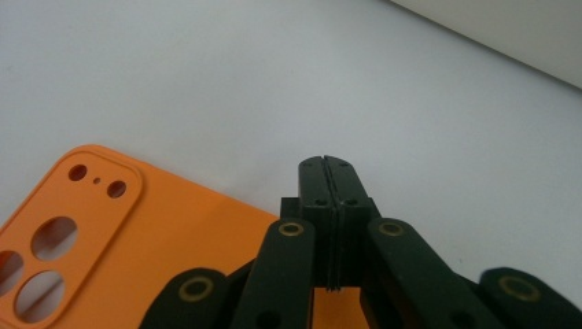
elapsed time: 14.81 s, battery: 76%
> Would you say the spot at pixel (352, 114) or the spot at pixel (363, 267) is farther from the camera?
The farther one is the spot at pixel (352, 114).
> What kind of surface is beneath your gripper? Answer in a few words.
A plain white surface
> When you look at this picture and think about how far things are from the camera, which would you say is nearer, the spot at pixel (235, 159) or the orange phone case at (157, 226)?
The orange phone case at (157, 226) is nearer.
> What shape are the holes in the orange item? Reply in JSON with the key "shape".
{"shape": "round"}
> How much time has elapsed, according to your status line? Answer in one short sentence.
The elapsed time is 14.81 s.
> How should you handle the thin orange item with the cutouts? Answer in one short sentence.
Grip it gently by an edge so that it doesn't bend.
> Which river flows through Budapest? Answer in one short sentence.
The Danube flows through Budapest.
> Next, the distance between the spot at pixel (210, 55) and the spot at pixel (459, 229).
Around 15.6cm.
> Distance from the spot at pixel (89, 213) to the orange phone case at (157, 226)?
They're about 2.8cm apart.
